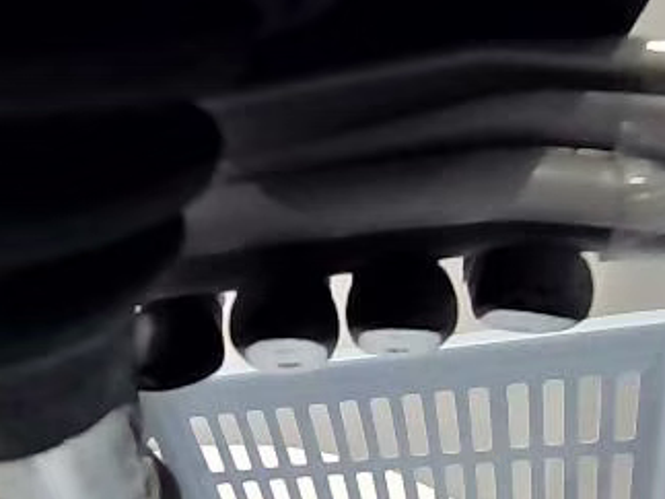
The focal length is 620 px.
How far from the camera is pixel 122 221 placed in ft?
0.206

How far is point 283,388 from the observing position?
0.312 m

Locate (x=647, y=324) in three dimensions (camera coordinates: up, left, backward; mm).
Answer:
(-34, -139, -282)

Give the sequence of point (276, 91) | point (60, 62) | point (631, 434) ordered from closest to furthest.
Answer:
point (60, 62) < point (276, 91) < point (631, 434)

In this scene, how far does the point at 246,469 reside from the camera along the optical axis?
330 millimetres

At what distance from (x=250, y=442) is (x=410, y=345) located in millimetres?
248

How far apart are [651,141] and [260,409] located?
0.874 feet

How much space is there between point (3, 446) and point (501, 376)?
25.8 cm

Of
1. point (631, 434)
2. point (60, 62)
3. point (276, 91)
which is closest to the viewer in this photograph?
point (60, 62)

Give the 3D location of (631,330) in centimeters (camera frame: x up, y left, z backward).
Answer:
(-3.7, -13.3, -28.5)

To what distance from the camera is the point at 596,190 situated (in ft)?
0.266

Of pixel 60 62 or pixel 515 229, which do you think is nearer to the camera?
pixel 60 62

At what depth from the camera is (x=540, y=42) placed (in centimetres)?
8.0

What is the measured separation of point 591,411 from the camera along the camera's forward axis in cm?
30.1

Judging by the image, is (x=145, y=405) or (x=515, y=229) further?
(x=145, y=405)

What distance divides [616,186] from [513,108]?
1.6 cm

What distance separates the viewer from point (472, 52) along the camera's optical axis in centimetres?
7.8

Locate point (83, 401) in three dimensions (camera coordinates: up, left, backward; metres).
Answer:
(-0.021, 0.035, -0.084)

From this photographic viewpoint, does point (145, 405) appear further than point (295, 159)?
Yes

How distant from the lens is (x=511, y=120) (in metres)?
0.081

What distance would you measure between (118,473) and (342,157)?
0.211 ft

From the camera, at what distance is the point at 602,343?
0.289 m

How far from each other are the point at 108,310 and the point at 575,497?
315mm
